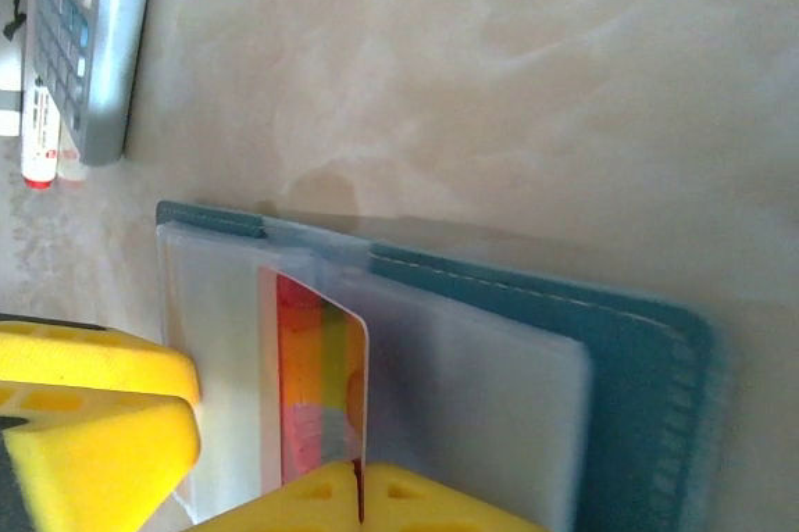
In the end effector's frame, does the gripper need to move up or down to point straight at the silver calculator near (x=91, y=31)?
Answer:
up
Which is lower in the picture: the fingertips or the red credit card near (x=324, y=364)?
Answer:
the fingertips
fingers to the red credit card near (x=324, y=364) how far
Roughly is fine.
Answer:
30 millimeters
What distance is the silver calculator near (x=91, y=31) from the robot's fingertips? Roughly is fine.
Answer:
169 millimeters
